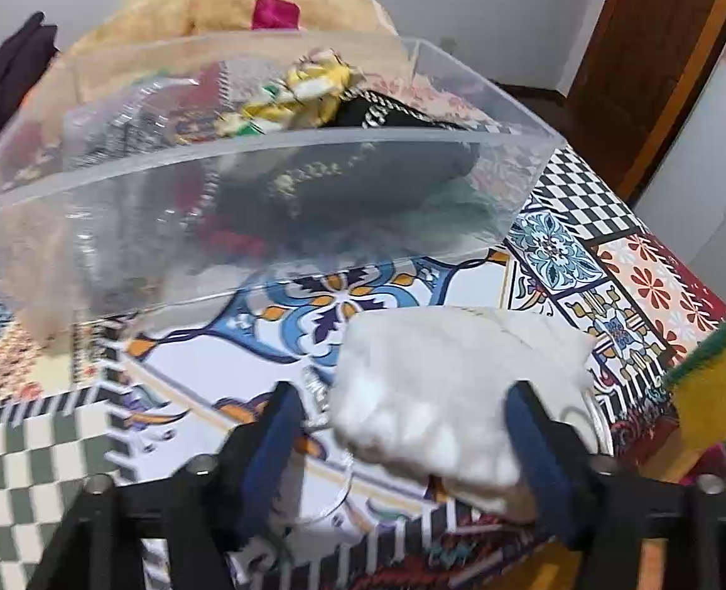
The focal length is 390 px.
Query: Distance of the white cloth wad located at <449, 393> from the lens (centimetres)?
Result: 11.5 cm
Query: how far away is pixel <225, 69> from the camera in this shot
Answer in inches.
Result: 8.4 in
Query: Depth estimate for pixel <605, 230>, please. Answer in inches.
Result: 9.9 in
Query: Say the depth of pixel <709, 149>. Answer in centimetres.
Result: 73.2 cm
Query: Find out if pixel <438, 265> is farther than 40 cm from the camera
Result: no
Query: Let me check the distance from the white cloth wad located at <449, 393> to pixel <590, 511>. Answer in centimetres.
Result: 6.0 cm
